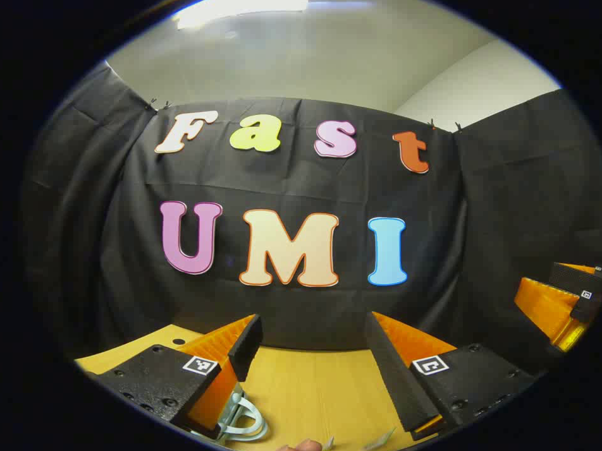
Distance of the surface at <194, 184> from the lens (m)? 0.71 m
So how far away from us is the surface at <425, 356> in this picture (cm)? 7 cm
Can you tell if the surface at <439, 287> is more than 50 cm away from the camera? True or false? True
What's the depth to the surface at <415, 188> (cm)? 78 cm
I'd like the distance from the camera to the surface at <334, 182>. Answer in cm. 76 cm
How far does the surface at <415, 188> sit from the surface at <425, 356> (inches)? 35 in
